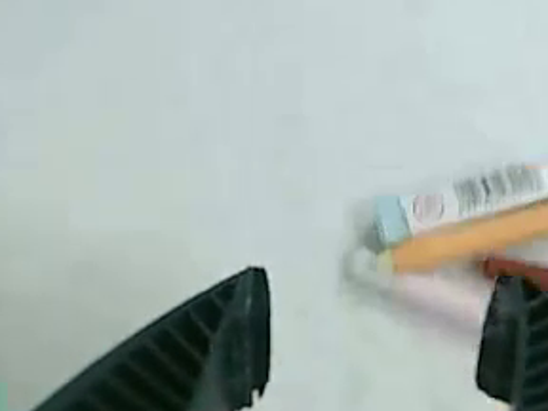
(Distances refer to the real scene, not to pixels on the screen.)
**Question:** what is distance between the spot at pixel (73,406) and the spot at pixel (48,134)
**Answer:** 26 centimetres

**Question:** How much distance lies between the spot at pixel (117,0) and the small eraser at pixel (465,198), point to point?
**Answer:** 17 centimetres

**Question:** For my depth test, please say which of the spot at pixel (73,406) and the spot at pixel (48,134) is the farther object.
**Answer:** The spot at pixel (48,134)

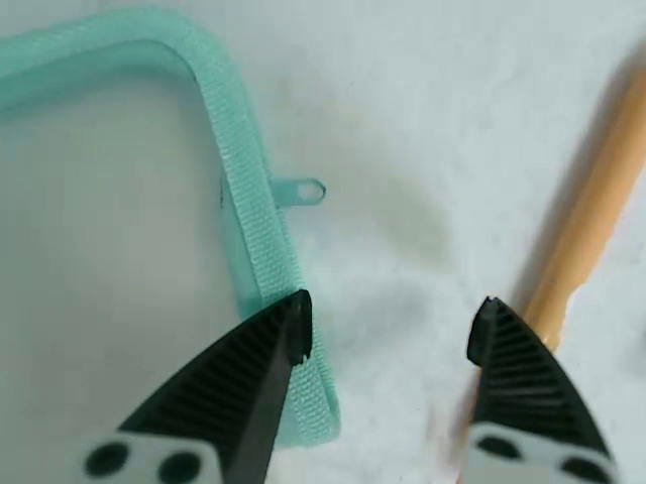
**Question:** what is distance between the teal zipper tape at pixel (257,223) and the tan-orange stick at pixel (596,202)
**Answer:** 10 centimetres

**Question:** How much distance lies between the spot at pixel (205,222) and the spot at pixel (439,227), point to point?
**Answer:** 8 centimetres

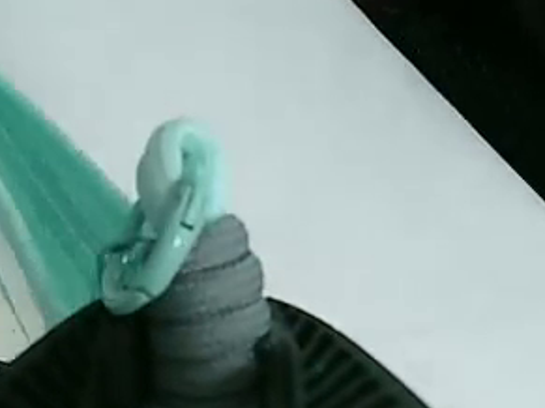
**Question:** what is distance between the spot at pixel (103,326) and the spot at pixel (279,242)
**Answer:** 36 centimetres

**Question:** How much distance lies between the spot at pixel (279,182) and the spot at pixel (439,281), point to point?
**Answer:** 11 centimetres

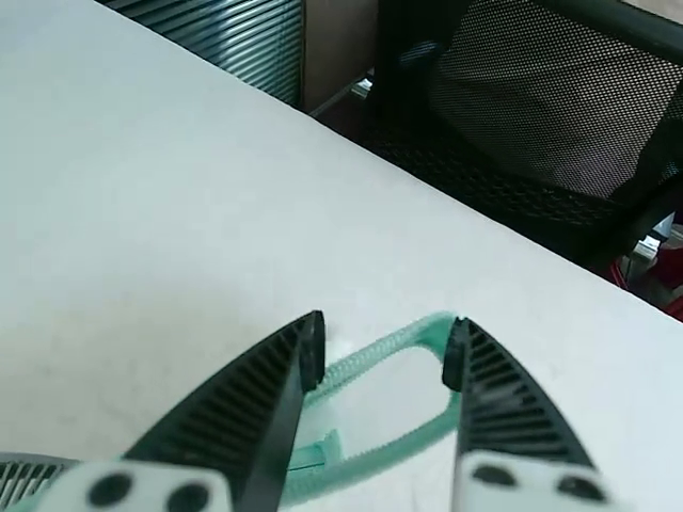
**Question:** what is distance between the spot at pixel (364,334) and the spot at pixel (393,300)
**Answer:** 4 centimetres

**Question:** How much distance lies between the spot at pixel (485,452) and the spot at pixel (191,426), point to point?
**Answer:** 5 centimetres

